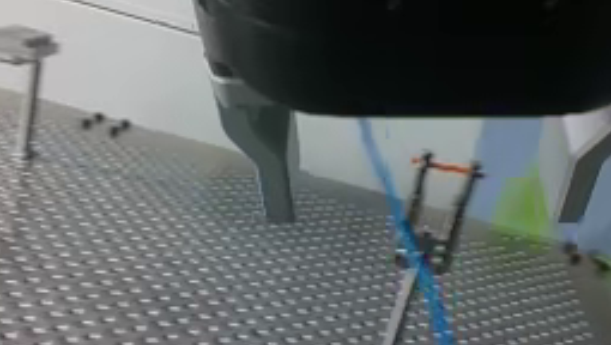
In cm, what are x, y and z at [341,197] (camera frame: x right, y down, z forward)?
(3.7, 2.6, 74.7)

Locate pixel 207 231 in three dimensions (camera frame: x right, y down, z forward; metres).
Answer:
(-0.080, 0.048, 0.607)

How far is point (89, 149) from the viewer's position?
2.351ft

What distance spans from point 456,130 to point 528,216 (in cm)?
37.9

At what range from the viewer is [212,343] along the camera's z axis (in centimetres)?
45.9

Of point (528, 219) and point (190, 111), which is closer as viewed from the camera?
point (528, 219)

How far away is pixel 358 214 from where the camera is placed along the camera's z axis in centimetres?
71.6

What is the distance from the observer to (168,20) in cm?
125.0

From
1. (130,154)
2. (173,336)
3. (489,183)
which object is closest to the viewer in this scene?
(173,336)

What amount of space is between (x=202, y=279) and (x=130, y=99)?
32.01 inches

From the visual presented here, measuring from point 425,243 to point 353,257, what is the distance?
0.821ft

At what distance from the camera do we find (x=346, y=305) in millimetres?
542

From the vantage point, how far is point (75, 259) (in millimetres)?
521

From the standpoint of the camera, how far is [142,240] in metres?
0.567

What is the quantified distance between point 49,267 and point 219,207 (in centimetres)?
18.3

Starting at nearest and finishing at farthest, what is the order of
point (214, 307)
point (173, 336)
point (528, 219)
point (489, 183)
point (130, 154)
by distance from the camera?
point (173, 336) < point (214, 307) < point (130, 154) < point (528, 219) < point (489, 183)

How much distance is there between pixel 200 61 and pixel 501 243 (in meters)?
0.692

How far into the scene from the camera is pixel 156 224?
23.60 inches

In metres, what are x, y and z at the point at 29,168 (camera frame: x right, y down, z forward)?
(-0.234, -0.003, 0.647)

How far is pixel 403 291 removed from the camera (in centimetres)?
38.7

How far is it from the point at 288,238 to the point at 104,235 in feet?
0.497

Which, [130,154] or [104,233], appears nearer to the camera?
[104,233]

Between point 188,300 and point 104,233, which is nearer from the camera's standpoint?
point 188,300
